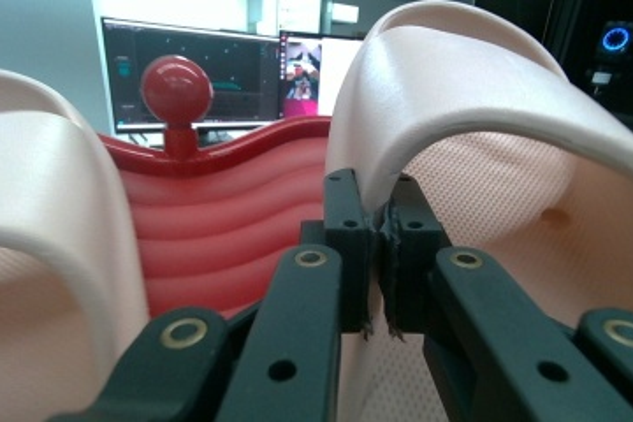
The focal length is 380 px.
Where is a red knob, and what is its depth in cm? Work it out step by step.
Location: (176, 85)
Edge pixels: (153, 113), (199, 67)
Span in pixels = sqrt((199 - 153)^2 + (113 - 67)^2) = 65 px
True span: about 3.1 cm
Depth = focal length * true span / span in pixels = 380 * 3.1 / 65 = 18.1 cm
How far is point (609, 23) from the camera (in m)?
1.110
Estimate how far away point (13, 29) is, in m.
1.259
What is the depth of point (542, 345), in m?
0.055
